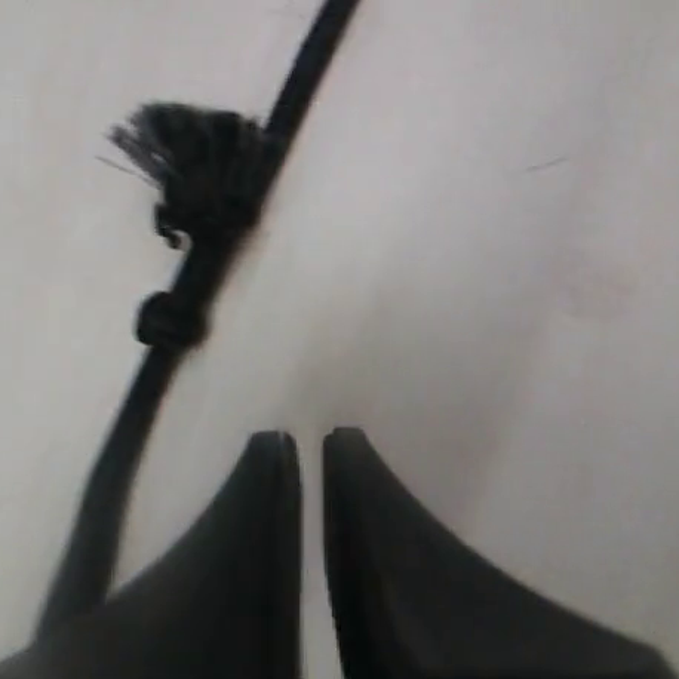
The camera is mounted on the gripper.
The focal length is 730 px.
Projected onto the approach axis, the distance from the fingertips to the frayed knot at [197, 157] comes to 11 centimetres.
Centering the tool tip on the frayed knot at [197, 157] calls for a sideways translation of 3 centimetres to the left.
